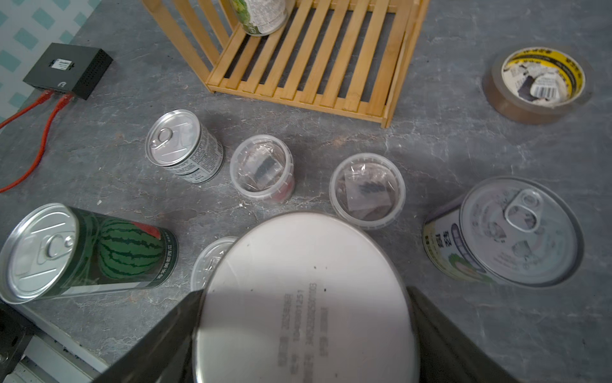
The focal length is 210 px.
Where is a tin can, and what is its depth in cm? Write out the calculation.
Pixel: (504, 236)
Edge pixels: (498, 283), (509, 177)
Apparent span = √((509 - 498)² + (283 - 177)²) = 107 px
Actual span ≈ 7.7 cm
Distance from the camera = focal length × actual span / apparent span = 210 × 7.7 / 107 = 15.1 cm
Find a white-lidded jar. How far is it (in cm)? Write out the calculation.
Pixel: (262, 158)
Edge pixels: (262, 134), (262, 201)
Apparent span = 201 - 134 = 67 px
Actual span ≈ 7.1 cm
Distance from the camera = focal length × actual span / apparent span = 210 × 7.1 / 67 = 22.3 cm
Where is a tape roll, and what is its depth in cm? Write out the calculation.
Pixel: (538, 78)
Edge pixels: (536, 45), (539, 124)
Apparent span = √((539 - 536)² + (124 - 45)²) = 79 px
Actual span ≈ 9.7 cm
Distance from the camera = focal length × actual span / apparent span = 210 × 9.7 / 79 = 25.8 cm
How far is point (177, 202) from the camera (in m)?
0.310
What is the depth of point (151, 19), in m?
0.471
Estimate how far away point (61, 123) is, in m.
0.412
